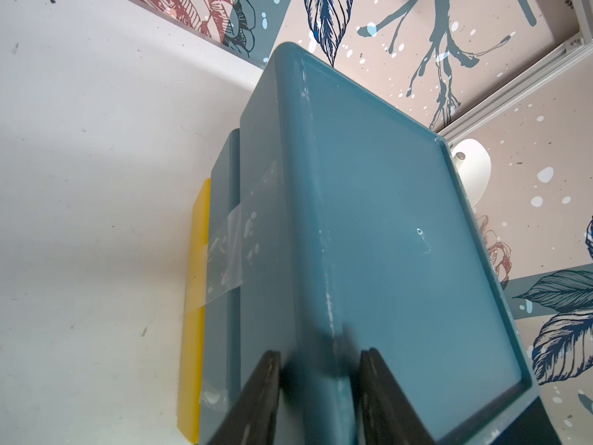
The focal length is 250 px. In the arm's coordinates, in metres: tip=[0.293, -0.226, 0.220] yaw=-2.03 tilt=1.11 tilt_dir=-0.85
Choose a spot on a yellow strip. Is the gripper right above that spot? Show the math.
Yellow strip: at (188, 386)
Where the gripper would land: (321, 358)
Gap right in the picture ≈ -0.006 m
Gap up in the picture ≈ -0.017 m
Picture right, in the arm's axes = (cos(yaw), sin(yaw)) = (cos(-2.03), sin(-2.03)) = (-0.443, -0.896)
Picture up, in the arm's axes = (-sin(yaw), cos(yaw)) = (0.896, -0.443)
Move = gap right × picture right + gap up × picture up = -0.006 × (-0.443, -0.896) + (-0.017) × (0.896, -0.443) = (-0.013, 0.013) m
Goal = tip + move = (0.293, -0.226) + (-0.013, 0.013) = (0.280, -0.213) m
Distance to move = √((-0.013)² + 0.013²) = 0.018 m
Lined up (within 0.02 m)? 0.018 < 0.02, so yes
